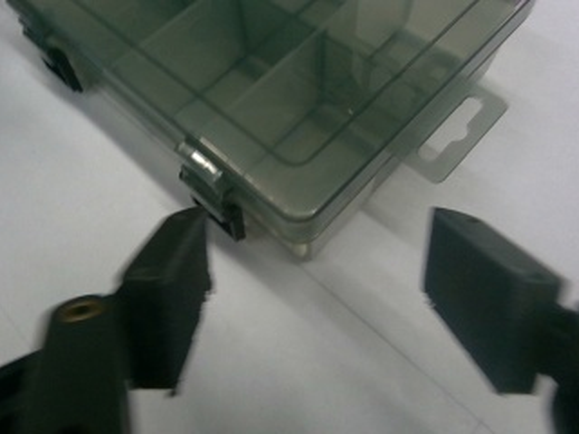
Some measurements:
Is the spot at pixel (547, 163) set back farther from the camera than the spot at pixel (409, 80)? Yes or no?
Yes
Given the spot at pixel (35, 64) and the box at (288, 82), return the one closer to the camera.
The box at (288, 82)
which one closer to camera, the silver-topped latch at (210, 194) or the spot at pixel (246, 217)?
The silver-topped latch at (210, 194)
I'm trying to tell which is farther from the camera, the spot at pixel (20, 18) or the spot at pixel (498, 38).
The spot at pixel (20, 18)
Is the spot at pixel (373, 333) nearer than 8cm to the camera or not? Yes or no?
No
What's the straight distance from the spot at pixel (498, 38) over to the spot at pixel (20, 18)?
Approx. 20cm
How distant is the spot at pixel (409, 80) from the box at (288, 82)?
Approx. 4cm
